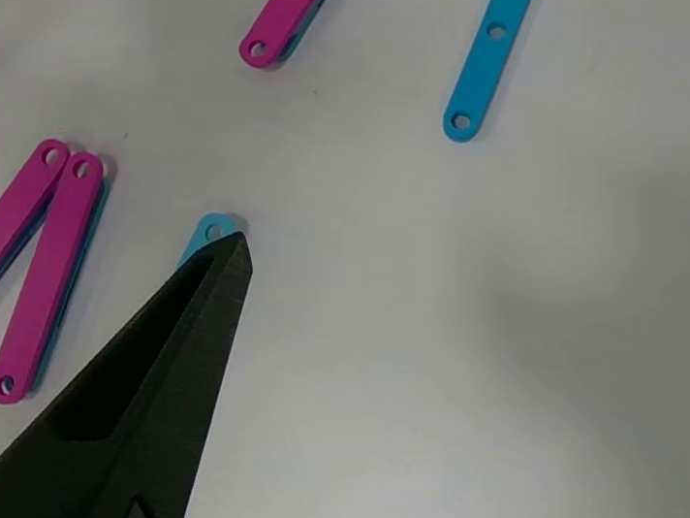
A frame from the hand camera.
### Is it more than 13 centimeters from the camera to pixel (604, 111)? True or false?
true

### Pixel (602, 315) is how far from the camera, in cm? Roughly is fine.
27 centimeters

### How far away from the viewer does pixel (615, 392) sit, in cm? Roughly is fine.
26 centimeters

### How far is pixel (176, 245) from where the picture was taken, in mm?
335 millimeters

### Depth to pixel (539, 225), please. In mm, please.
288 millimeters

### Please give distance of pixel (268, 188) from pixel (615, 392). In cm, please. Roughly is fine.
19 centimeters

